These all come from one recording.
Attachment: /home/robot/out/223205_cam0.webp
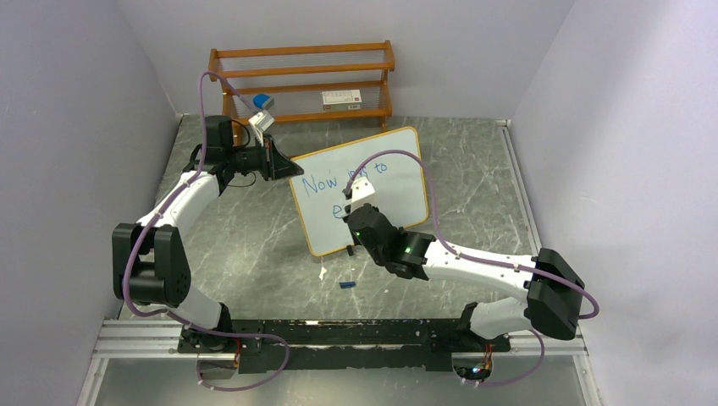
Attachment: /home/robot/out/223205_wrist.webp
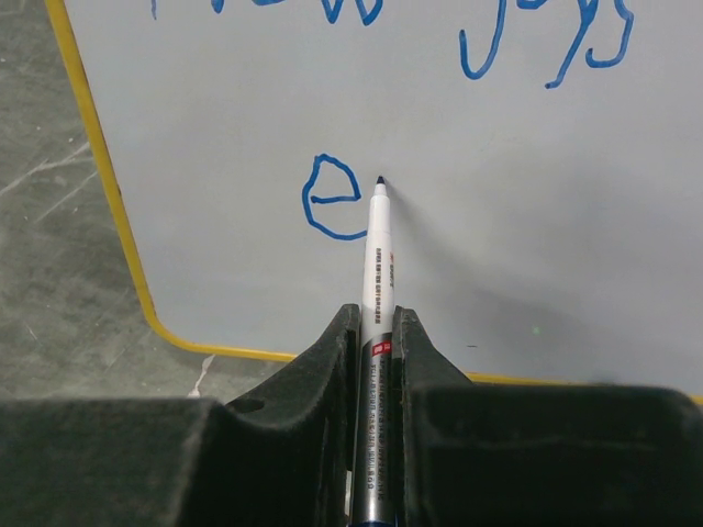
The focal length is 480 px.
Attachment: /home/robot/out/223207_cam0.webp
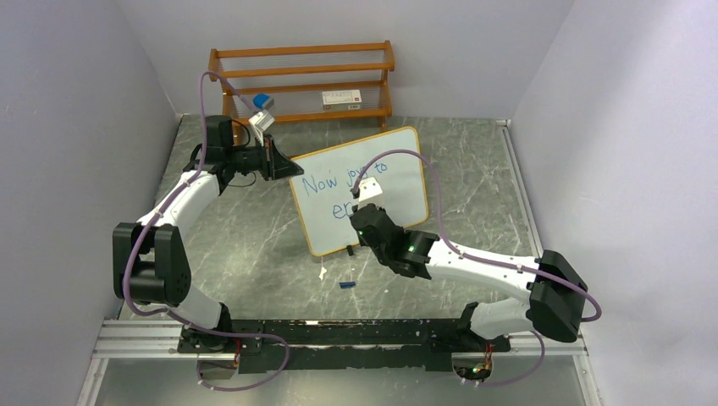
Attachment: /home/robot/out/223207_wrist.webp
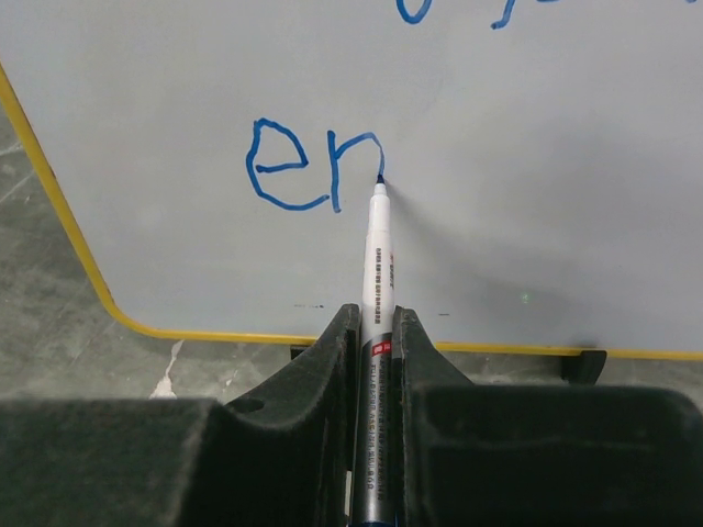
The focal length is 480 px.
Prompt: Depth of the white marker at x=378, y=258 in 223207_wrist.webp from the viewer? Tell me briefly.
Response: That's 151 millimeters.

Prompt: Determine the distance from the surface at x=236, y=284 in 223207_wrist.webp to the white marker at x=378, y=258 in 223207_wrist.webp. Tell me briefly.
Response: They're about 109 millimeters apart.

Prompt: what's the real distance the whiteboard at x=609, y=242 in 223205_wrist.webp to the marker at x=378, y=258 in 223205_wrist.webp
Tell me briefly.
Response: About 115 millimeters, straight-line.

